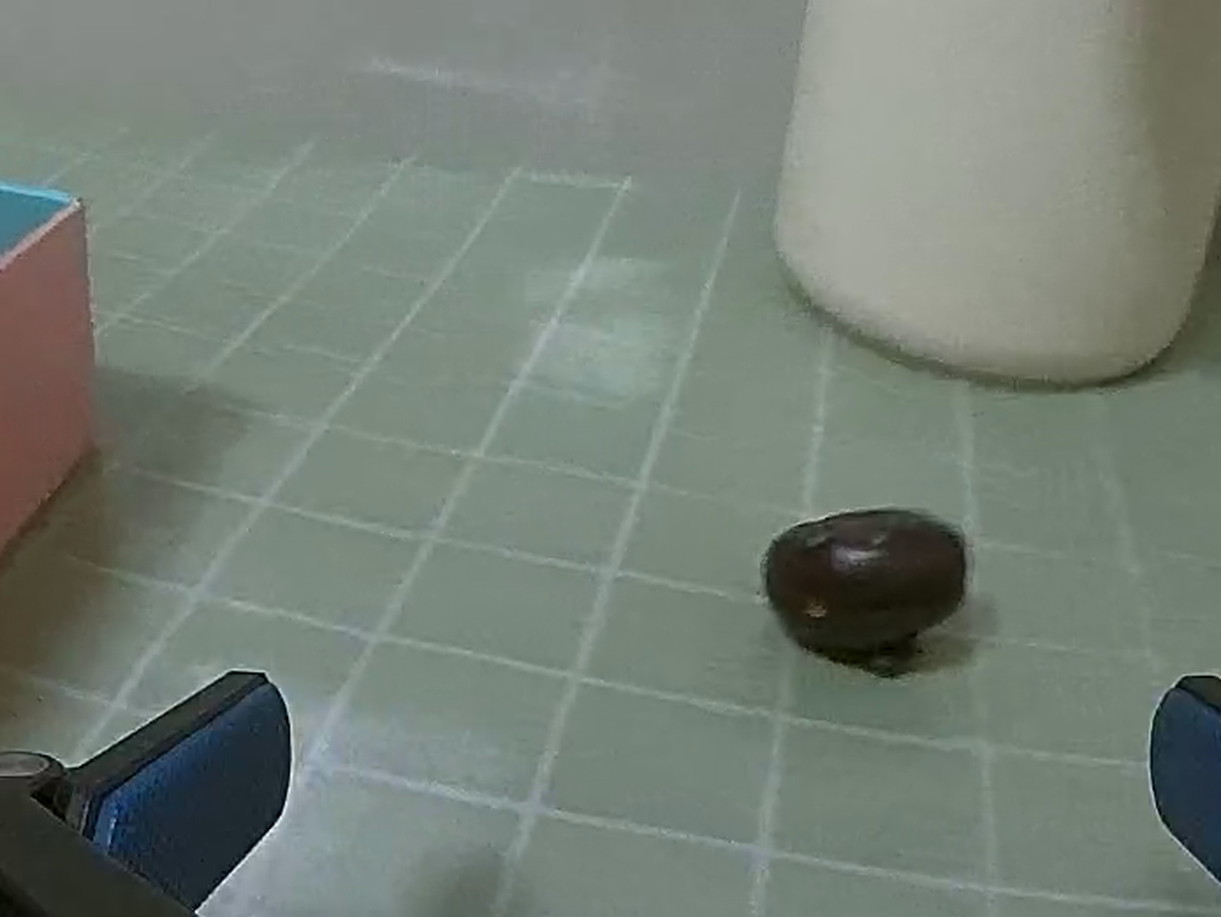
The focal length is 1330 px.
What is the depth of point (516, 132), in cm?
49.2
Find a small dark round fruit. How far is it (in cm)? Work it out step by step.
Location: (859, 586)
Edge pixels: (764, 584), (966, 584)
Size in pixels = 966 - 764 = 202 px
True size: about 3.6 cm
Depth = focal length * true size / size in pixels = 1330 * 3.6 / 202 = 23.7 cm
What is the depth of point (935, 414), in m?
0.33
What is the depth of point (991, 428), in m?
0.33
